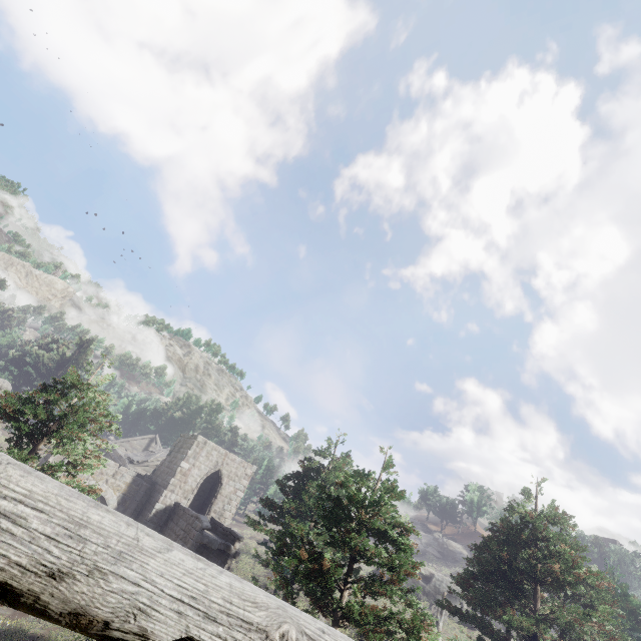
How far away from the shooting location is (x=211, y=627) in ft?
5.38

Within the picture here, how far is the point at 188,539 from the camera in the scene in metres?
19.0

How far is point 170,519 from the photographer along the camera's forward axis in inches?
872

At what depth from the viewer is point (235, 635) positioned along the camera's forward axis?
1691 millimetres

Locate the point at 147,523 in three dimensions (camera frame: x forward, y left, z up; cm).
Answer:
(2200, 1186, -1392)

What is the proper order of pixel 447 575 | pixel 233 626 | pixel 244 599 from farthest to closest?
pixel 447 575 → pixel 244 599 → pixel 233 626

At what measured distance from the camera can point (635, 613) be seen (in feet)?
70.8

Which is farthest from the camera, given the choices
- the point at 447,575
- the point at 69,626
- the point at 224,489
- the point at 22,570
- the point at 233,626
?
the point at 447,575

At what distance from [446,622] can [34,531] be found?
4725 cm

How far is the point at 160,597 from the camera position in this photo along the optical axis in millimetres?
1557

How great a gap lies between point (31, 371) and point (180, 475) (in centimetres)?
3229

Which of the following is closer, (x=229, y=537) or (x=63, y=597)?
(x=63, y=597)

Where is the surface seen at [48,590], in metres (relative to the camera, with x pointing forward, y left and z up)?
(1.34, 1.14, -1.13)

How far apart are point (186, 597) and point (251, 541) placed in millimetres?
52660

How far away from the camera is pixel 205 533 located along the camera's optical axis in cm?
2066

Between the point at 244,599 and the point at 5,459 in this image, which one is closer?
the point at 5,459

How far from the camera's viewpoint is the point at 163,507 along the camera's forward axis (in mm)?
22797

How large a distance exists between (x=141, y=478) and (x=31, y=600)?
101 feet

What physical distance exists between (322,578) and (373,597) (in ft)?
5.53

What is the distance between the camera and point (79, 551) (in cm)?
144

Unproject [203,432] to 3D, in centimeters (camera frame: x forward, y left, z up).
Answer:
(5856, 2132, -2041)

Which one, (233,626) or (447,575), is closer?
(233,626)

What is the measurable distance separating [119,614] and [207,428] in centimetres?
6362
